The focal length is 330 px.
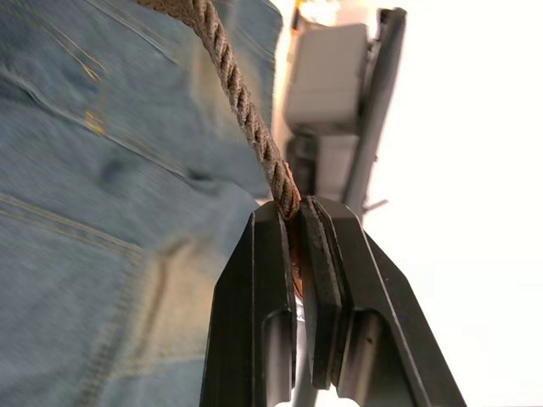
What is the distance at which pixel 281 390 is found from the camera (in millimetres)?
62

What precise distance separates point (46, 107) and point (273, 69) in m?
0.351

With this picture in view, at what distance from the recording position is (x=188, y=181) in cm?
28.5

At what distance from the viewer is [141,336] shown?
0.824 feet

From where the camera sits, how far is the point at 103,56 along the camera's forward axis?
213mm

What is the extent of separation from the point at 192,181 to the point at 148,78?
89mm

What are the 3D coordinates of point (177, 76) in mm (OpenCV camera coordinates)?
(-79, -103, 281)

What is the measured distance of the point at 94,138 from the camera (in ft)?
0.682

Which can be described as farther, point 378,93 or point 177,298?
point 378,93

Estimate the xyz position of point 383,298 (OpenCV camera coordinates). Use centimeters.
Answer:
(2.0, 1.8, 6.0)

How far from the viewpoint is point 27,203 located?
0.572 feet

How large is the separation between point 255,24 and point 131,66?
0.237 metres

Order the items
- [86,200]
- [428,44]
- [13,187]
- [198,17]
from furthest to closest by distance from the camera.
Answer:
1. [428,44]
2. [86,200]
3. [13,187]
4. [198,17]

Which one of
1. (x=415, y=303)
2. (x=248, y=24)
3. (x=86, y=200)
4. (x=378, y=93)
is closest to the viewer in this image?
(x=415, y=303)

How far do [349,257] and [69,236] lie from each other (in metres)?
0.190

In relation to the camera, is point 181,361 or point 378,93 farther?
point 378,93

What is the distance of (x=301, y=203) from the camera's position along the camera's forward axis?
3.36 inches

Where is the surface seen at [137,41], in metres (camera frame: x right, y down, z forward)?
(-0.097, -0.113, 0.239)

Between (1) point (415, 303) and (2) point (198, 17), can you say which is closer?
(1) point (415, 303)

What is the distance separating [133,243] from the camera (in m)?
0.240

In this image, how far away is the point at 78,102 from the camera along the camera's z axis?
0.197m

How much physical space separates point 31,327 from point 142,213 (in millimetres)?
94

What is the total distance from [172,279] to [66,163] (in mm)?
132
